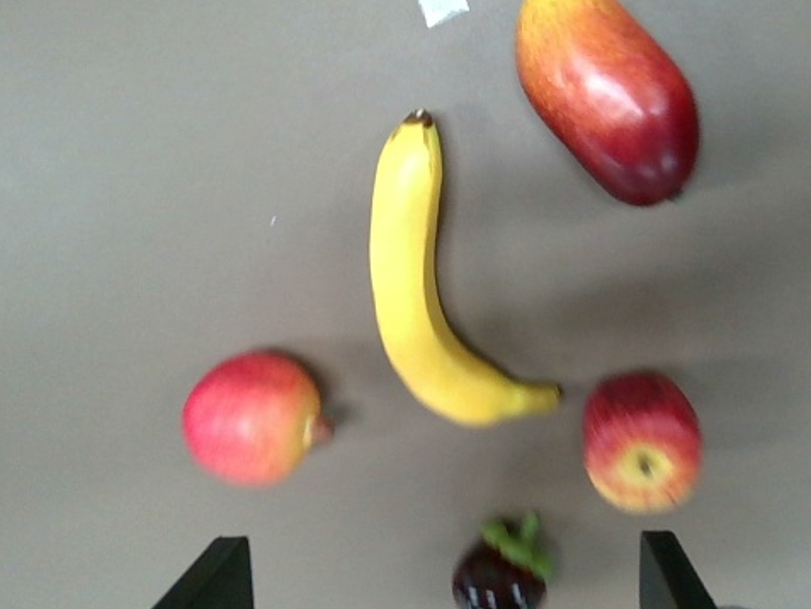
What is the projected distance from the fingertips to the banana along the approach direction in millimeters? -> 217mm from the fingertips.
